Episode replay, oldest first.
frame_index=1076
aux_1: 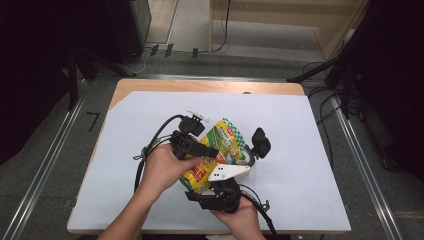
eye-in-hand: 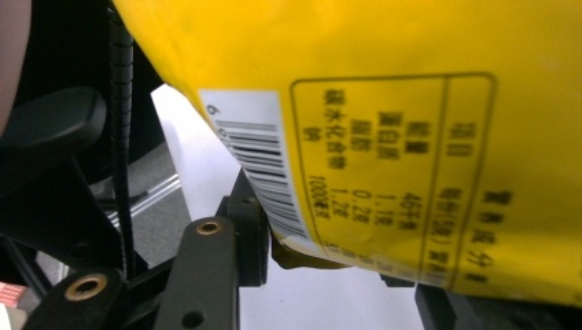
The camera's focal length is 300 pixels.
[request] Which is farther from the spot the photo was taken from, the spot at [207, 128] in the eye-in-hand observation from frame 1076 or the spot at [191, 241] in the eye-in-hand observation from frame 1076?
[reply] the spot at [207, 128] in the eye-in-hand observation from frame 1076
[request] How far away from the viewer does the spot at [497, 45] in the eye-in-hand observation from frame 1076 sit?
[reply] 37 millimetres
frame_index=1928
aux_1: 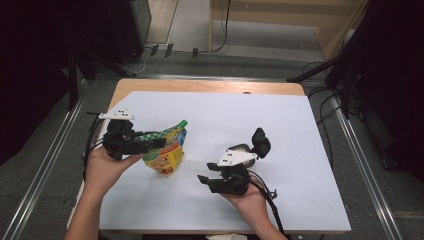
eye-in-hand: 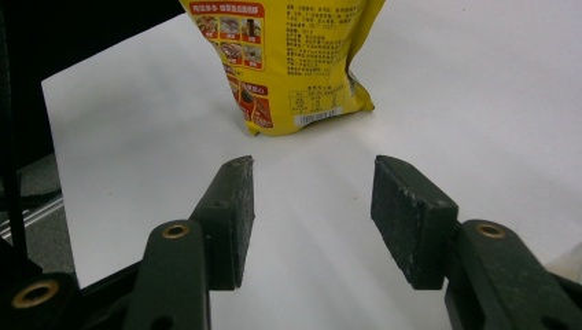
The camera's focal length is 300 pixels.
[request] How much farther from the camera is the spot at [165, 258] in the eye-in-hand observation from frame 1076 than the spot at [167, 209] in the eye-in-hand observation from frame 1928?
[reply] 875 millimetres
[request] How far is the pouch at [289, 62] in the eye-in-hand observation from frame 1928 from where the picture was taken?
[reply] 173 millimetres
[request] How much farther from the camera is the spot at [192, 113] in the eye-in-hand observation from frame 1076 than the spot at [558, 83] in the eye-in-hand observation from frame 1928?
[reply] 114 millimetres
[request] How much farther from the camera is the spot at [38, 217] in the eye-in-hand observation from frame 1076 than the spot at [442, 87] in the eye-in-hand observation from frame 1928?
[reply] 43 millimetres
